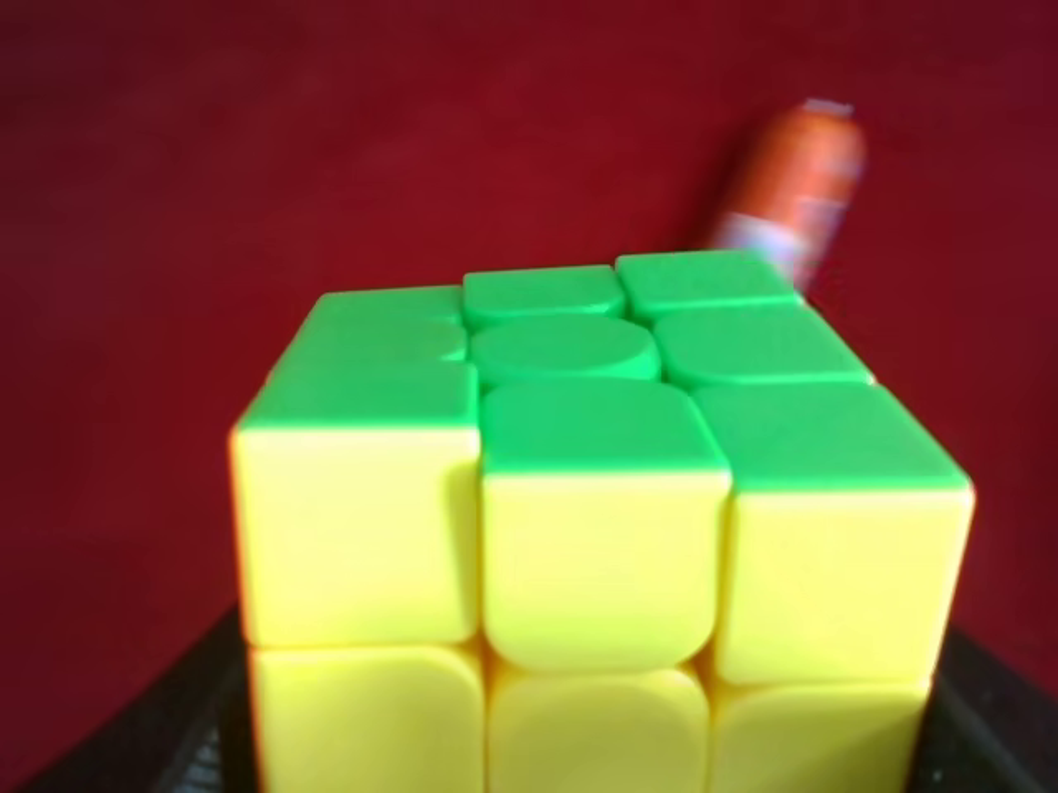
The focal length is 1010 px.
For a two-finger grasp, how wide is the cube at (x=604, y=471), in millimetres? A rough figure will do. Approximately 16 mm
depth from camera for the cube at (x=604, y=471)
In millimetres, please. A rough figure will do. Approximately 69 mm
